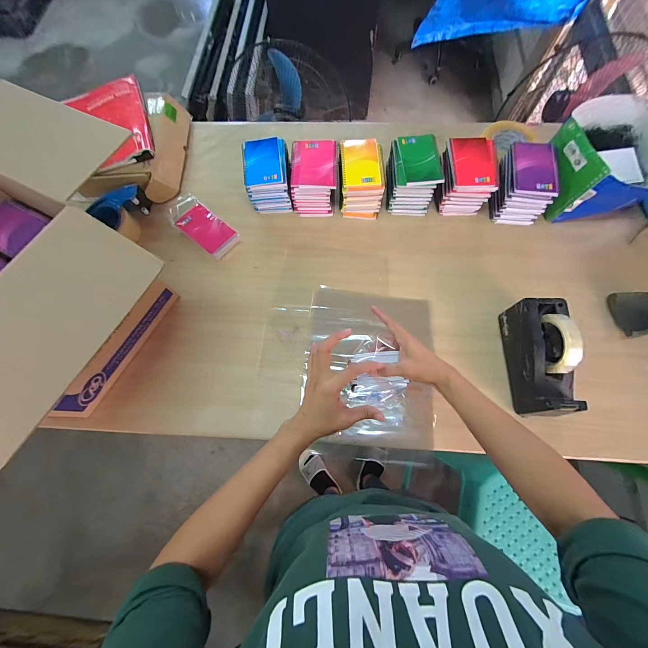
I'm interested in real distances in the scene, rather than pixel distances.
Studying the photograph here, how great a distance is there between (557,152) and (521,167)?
10.4 centimetres

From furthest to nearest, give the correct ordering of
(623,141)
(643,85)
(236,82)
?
1. (236,82)
2. (643,85)
3. (623,141)

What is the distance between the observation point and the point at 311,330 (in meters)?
0.643

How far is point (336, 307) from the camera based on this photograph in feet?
2.165

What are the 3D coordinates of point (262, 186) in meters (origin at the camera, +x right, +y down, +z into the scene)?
(-0.145, -0.326, 0.681)

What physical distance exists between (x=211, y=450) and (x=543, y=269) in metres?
1.586

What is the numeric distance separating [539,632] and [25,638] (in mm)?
1982

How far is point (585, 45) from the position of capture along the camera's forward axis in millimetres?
1396

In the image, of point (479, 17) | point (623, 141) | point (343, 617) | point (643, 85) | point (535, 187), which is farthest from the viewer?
point (479, 17)

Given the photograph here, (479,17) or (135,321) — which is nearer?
(135,321)

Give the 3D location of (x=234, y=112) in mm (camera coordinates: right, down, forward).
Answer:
(-575, -1360, 1846)

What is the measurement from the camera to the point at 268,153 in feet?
2.284

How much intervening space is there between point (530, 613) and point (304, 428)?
265mm

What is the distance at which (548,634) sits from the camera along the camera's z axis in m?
0.174

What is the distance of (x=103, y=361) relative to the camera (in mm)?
568

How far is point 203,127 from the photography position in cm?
88.3

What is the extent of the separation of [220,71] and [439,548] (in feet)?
8.657

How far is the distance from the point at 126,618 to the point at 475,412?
446 mm

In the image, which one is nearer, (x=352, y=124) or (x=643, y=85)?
(x=352, y=124)

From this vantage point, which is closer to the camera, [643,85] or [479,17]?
[643,85]

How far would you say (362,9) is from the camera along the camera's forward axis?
1808 millimetres

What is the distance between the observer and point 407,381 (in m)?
0.455

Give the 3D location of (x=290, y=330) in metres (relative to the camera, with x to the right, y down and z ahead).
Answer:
(-0.074, 0.015, 0.640)
